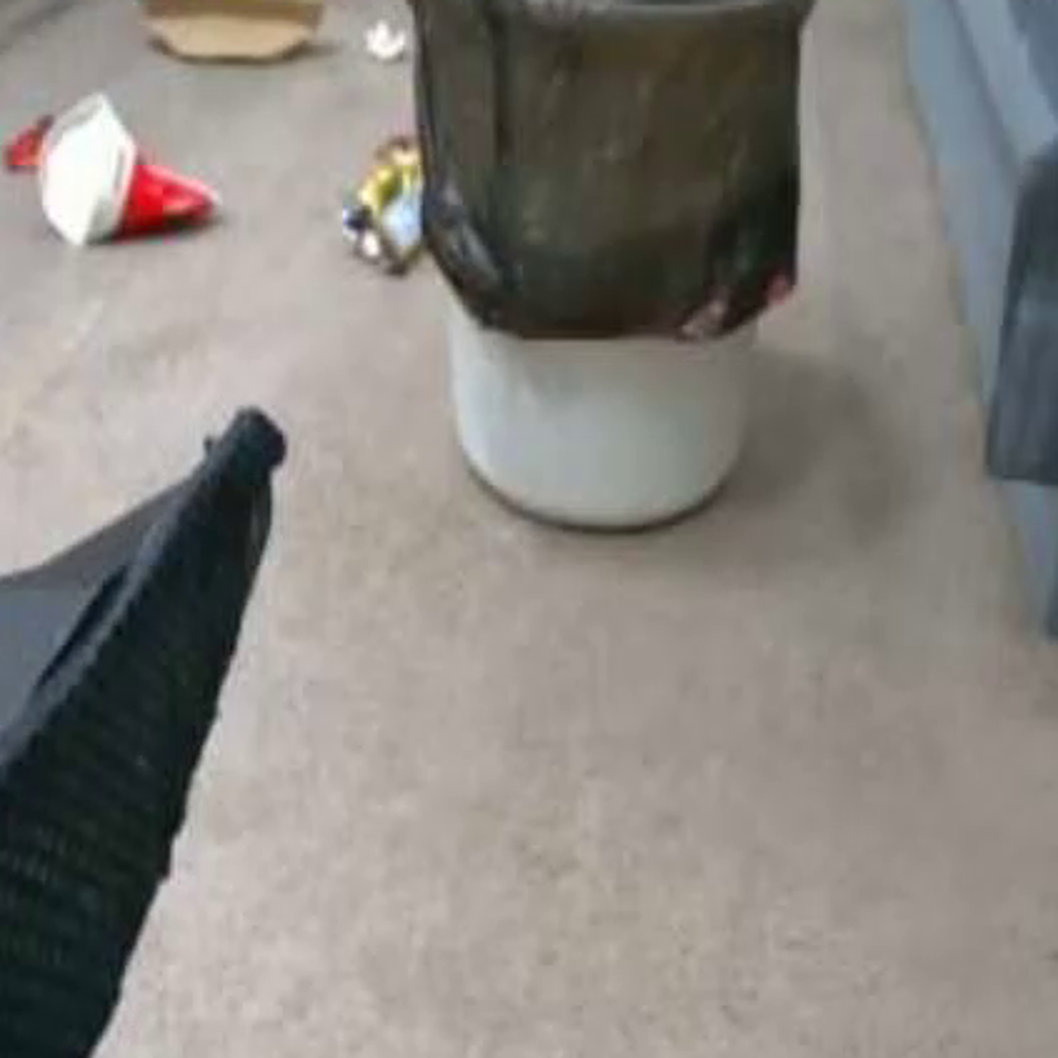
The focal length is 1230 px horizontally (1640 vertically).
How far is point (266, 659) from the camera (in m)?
0.688
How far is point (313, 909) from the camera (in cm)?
56.3
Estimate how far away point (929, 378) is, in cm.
99.4
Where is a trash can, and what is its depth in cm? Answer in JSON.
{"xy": [606, 76], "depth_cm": 66.6}
